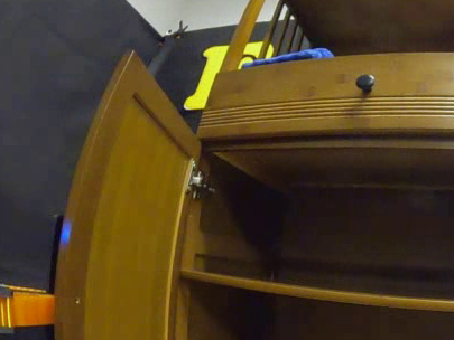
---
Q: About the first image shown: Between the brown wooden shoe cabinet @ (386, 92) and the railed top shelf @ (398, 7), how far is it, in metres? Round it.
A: 0.58 m
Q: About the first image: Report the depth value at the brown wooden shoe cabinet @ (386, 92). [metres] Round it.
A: 0.44 m
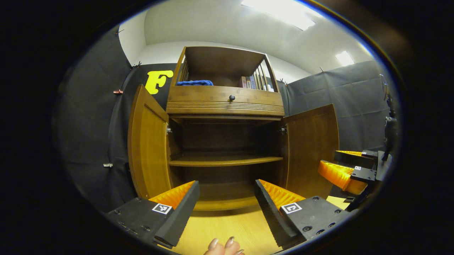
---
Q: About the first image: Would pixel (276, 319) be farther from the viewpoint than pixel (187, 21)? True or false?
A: false
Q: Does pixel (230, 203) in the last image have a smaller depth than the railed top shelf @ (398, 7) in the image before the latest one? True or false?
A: true
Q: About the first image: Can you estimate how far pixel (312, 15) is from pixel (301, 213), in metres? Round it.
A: 0.66 m
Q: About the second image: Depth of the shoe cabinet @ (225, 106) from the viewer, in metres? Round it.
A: 0.41 m
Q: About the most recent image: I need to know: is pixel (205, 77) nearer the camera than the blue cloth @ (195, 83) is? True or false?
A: false
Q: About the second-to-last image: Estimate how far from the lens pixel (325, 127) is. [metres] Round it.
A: 0.46 m
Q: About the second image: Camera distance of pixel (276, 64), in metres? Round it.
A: 1.71 m
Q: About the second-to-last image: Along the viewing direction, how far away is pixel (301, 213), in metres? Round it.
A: 0.81 m
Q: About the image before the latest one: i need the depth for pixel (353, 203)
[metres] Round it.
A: 0.75 m
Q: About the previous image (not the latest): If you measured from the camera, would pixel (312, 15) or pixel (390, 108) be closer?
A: pixel (390, 108)
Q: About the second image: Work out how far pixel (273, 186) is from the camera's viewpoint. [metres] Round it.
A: 0.11 m
